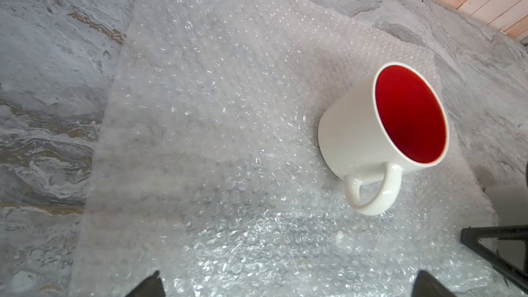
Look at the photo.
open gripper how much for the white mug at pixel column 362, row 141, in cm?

8.2 cm

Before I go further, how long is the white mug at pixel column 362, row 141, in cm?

11.6 cm

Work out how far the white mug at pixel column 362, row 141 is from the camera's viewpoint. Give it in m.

0.209 m

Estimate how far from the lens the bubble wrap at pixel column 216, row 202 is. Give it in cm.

19.4 cm

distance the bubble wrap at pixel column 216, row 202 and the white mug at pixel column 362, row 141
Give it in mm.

125 mm

